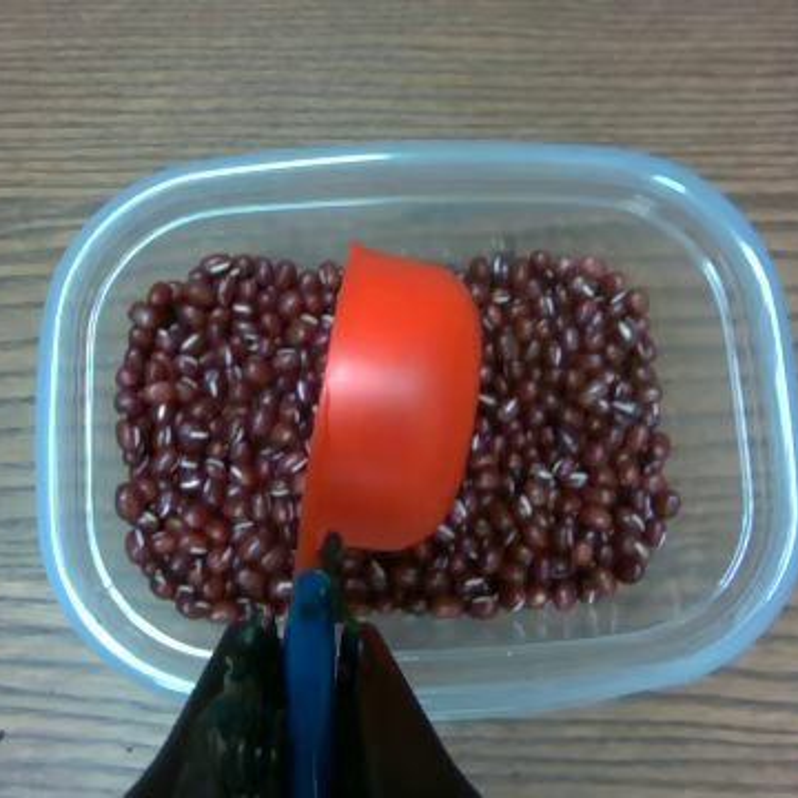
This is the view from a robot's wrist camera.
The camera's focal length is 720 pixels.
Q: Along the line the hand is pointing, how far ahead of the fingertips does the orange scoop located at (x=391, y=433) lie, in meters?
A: 0.050 m.
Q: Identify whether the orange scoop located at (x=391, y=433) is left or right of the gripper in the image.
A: Right.
